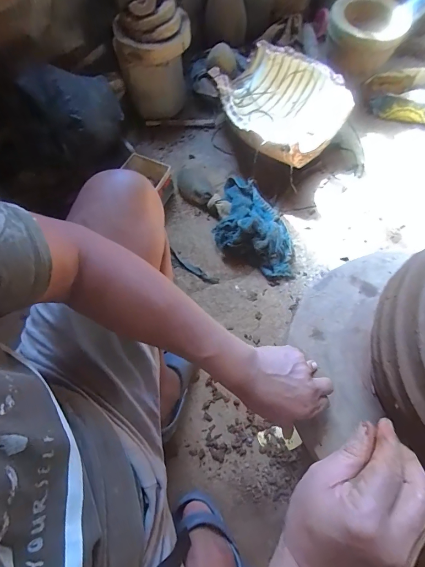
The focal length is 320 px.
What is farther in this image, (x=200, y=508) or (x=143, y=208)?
(x=200, y=508)

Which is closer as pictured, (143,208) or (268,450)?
(143,208)

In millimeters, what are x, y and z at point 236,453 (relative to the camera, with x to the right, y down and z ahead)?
(51, 360, 685)

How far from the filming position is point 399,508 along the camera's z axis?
0.242m

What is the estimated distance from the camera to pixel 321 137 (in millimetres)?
927

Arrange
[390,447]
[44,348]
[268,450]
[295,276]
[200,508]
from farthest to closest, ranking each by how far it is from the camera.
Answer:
[295,276]
[268,450]
[200,508]
[44,348]
[390,447]

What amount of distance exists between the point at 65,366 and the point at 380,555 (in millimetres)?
380

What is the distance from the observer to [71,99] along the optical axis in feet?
2.402

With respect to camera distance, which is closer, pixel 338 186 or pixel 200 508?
pixel 200 508

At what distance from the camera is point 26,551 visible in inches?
8.74

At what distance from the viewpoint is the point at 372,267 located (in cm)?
55.2

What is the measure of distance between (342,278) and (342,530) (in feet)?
1.279

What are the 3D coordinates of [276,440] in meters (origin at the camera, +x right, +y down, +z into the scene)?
(0.135, 0.333, 0.690)

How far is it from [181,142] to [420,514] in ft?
3.295

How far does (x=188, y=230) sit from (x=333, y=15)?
74.0 cm

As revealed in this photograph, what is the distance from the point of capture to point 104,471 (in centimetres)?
32.2

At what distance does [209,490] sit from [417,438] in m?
0.493

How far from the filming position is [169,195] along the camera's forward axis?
893 millimetres

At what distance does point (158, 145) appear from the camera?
993mm

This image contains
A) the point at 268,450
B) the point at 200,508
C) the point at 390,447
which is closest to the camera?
the point at 390,447

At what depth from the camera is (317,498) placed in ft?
0.872

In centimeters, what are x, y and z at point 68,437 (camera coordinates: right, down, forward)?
(-11.8, 12.7, 26.7)

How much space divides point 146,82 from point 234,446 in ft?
3.144
